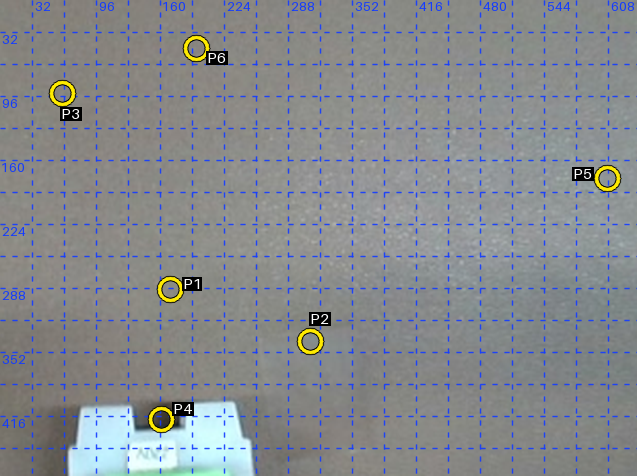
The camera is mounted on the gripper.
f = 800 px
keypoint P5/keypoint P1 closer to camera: keypoint P1
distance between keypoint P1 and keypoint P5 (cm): 11.1
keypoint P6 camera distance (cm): 18.2
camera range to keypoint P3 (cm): 17.3
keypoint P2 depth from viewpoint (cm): 18.4
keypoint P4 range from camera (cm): 17.3
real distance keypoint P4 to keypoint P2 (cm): 3.8
